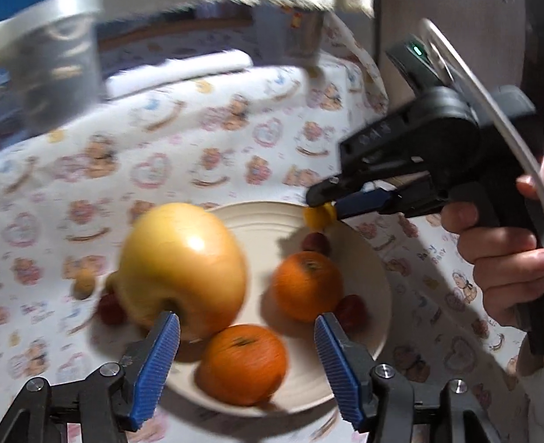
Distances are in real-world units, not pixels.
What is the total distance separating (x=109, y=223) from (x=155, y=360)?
18.7 centimetres

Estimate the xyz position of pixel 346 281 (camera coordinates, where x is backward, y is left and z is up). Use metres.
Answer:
(-0.224, -0.065, -0.051)

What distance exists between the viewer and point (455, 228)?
13.9cm

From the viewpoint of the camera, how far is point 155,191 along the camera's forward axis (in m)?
0.235

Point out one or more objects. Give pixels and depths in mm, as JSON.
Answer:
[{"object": "table", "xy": [25, 225], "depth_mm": 160}, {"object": "large apple", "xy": [182, 267], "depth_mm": 135}, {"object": "plate", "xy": [374, 261], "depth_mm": 213}]

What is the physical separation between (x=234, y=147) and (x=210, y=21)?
23.6cm

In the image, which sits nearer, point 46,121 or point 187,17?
point 46,121

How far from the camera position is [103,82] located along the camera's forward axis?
0.187 meters

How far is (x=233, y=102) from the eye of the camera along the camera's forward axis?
24.0cm

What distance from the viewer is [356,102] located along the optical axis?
337 mm

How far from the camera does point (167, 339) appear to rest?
89 millimetres

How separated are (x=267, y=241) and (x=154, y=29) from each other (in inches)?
12.72

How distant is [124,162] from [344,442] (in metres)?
0.268

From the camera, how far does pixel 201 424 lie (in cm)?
13.4

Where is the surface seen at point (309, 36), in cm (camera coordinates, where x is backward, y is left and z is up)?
(-25.5, -4.7, 20.9)

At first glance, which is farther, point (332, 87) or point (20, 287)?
point (332, 87)

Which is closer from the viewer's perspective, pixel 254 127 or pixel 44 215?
pixel 44 215

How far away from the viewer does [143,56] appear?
0.908 ft
